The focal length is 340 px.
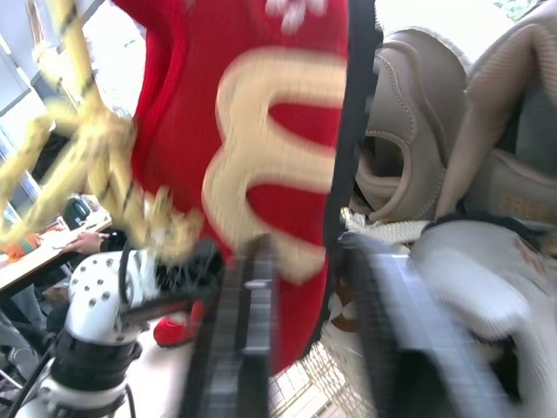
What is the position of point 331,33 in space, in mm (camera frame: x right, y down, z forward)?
(13, -43, 83)

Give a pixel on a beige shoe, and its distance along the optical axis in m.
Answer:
[513,173], 0.143 m

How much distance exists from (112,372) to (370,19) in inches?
11.64

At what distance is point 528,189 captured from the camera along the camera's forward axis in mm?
139

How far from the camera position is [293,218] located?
0.101m

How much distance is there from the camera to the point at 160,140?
0.105 m

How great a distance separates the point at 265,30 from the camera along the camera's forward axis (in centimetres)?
8.5

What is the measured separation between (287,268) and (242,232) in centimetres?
1.8

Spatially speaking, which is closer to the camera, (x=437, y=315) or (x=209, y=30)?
(x=437, y=315)

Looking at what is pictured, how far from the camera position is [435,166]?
0.597ft

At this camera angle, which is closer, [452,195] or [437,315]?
[437,315]

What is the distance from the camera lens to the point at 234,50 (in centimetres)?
8.8

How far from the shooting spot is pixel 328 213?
10.0 cm

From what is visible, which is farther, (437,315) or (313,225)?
(313,225)

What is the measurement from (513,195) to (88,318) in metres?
0.278

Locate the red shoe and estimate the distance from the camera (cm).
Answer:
[260,112], 9.0 cm

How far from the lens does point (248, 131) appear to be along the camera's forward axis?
92 mm

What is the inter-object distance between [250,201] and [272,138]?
0.79 inches

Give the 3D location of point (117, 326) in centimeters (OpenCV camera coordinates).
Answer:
(-12.2, 8.8, 25.6)
